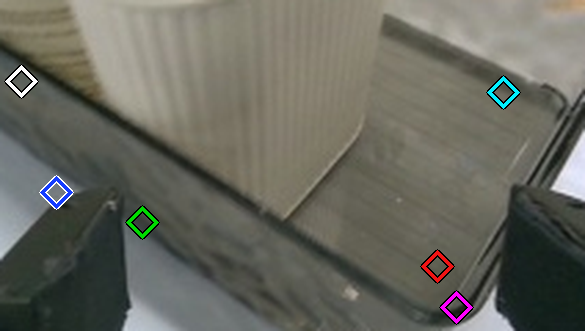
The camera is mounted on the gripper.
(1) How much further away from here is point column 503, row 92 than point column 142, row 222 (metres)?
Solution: 0.048 m more distance.
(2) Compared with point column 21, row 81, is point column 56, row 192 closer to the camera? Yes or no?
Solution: No
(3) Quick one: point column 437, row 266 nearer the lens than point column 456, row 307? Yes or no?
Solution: No
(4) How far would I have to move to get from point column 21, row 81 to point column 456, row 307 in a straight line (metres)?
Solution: 0.135 m
